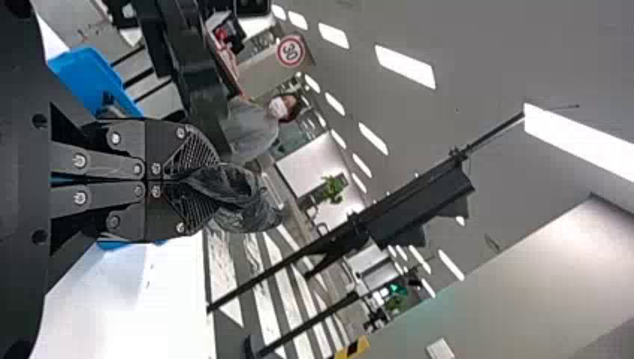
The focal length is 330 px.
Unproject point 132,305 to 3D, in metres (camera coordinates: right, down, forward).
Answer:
(-0.247, 0.166, 0.419)

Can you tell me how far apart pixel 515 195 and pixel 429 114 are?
1.475 meters

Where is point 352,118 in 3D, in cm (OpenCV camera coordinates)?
(71.1, -139.7, 769.0)

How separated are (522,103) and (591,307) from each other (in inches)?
59.88

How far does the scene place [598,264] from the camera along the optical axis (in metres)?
1.966

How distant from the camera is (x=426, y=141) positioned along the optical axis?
470.8cm

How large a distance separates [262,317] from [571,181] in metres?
2.807

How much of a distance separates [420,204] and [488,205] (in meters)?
2.340

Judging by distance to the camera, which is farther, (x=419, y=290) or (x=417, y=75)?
(x=419, y=290)

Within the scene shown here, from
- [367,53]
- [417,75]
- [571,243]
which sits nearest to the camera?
[571,243]

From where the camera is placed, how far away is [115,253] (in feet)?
1.455

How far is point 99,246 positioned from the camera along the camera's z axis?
41.3 centimetres

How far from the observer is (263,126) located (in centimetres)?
221.3

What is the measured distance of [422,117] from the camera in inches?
173.94

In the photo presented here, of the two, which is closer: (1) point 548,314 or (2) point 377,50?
(1) point 548,314

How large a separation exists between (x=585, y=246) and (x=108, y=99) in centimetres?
262.3

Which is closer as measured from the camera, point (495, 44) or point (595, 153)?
point (595, 153)

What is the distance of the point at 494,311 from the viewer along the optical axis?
6.613ft

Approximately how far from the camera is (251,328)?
2638 millimetres

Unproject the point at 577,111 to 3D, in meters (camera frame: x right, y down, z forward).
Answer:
(1.688, -0.440, 2.123)

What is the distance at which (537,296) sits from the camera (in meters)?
1.974

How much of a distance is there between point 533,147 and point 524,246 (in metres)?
0.896

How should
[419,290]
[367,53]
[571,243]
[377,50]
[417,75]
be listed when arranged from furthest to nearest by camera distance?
1. [419,290]
2. [367,53]
3. [377,50]
4. [417,75]
5. [571,243]
